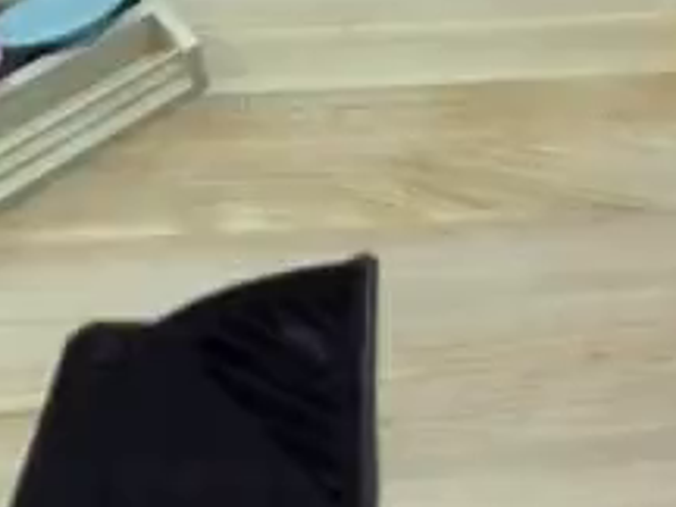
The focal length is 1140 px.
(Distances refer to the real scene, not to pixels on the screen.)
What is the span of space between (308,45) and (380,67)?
0.046 meters

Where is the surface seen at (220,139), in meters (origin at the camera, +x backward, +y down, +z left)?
(-0.644, -0.065, 0.066)

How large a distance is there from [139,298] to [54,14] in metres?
0.170

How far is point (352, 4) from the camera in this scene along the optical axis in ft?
2.251

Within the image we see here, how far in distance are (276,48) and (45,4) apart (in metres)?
0.133

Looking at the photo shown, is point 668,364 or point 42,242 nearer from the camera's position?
point 668,364

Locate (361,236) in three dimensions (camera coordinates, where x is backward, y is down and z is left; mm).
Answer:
(-611, -10, -13)

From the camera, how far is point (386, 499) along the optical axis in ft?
1.791

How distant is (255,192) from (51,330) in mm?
129

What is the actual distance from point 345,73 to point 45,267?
20.2cm

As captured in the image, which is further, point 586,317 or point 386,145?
point 386,145

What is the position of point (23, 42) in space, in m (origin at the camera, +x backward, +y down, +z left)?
(-0.619, -0.115, 0.170)

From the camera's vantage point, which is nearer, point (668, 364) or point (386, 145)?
point (668, 364)

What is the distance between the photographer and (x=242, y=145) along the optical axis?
64.1 cm

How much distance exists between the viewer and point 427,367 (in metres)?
0.575

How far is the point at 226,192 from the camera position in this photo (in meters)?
0.627

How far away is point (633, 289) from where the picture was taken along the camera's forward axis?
0.591 m

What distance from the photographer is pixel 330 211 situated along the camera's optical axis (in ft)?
2.034

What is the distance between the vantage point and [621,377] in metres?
0.570

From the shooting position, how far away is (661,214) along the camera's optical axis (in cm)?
61.2

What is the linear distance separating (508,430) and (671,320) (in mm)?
104
